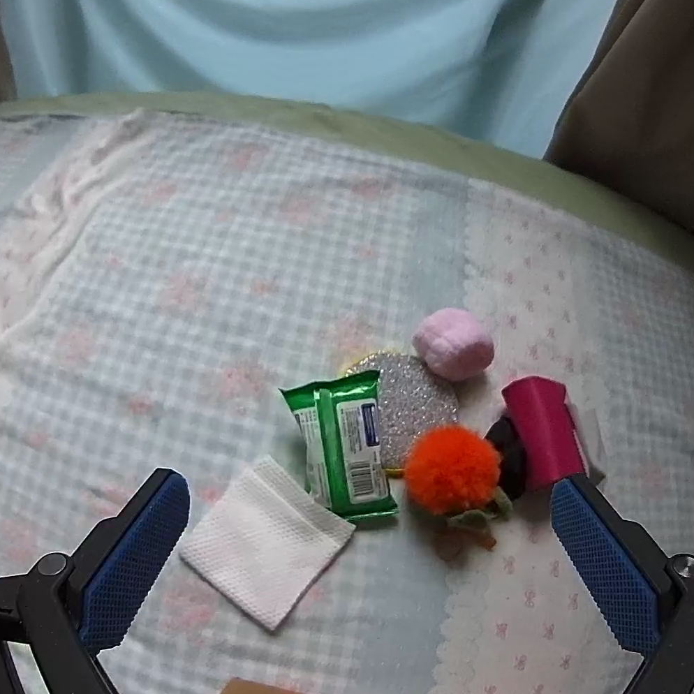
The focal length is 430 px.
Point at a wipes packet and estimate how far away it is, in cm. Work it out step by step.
Position in the image: (338, 414)
Endpoints: (330, 381), (359, 518)
Size in the image = sqrt((359 - 330)^2 + (518 - 381)^2) = 140 px
Physical size ≈ 10.9 cm
Distance = focal length * physical size / size in the image = 430 * 10.9 / 140 = 33.5 cm
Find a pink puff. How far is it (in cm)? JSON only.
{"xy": [454, 345], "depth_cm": 35.2}
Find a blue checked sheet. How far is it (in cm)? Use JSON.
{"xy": [51, 310], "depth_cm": 34.9}
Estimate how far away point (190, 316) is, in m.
0.377
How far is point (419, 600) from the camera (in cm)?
30.4
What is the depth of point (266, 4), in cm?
58.0
